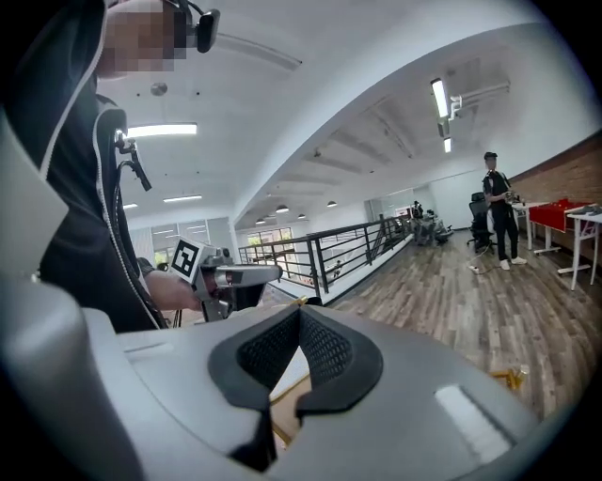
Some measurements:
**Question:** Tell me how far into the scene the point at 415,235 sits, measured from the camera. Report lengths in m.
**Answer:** Roughly 3.75 metres.

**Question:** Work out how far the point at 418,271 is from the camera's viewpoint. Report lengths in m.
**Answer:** Roughly 2.05 metres.

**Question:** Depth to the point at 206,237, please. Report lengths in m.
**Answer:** 4.82 metres, roughly.

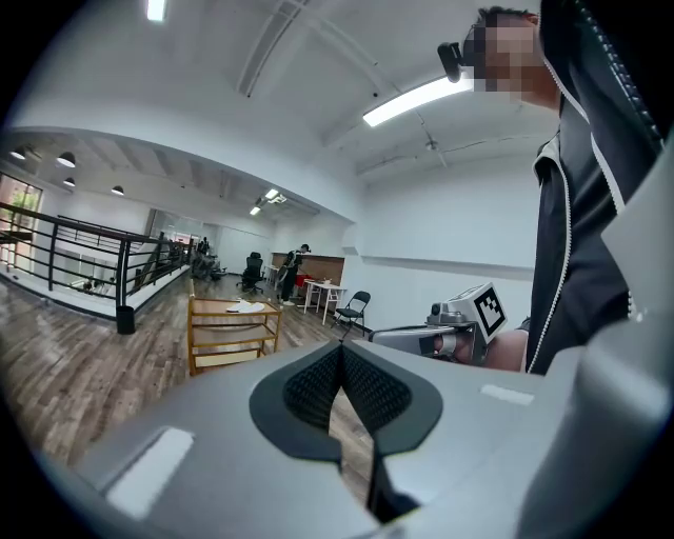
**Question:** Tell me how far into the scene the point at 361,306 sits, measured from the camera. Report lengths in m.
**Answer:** Roughly 3.02 metres.

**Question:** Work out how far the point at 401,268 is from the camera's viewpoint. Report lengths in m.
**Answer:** Roughly 2.57 metres.

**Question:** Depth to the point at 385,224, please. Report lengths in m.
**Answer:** 2.82 metres, roughly.

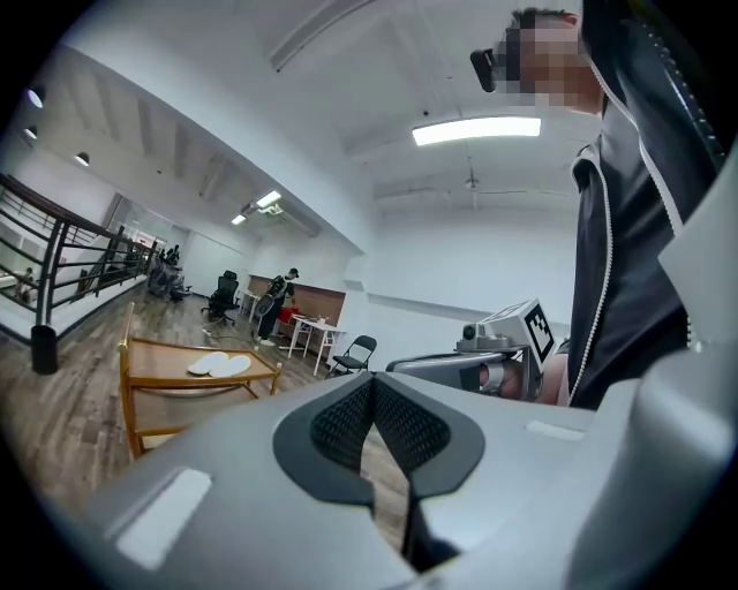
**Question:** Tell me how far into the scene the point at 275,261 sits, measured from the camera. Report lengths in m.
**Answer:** Roughly 5.08 metres.

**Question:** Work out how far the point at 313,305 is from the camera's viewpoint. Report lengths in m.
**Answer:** Roughly 3.77 metres.

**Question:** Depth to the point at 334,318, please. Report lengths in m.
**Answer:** 3.35 metres, roughly.

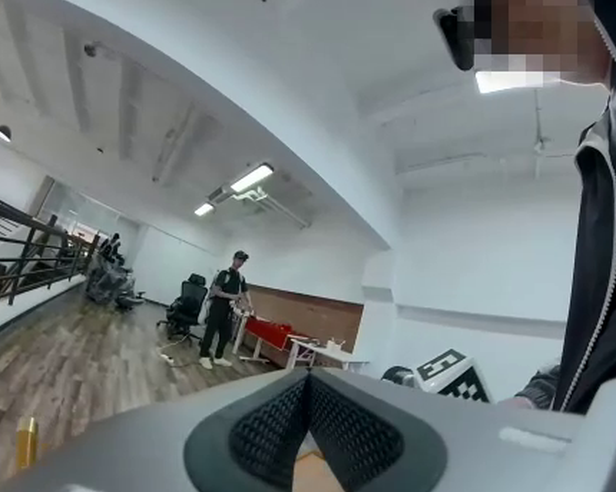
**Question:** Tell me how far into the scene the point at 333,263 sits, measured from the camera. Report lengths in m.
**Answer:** Roughly 3.49 metres.

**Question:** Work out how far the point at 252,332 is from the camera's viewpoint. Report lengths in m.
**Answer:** Roughly 3.25 metres.

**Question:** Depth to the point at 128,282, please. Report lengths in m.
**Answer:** 3.51 metres, roughly.

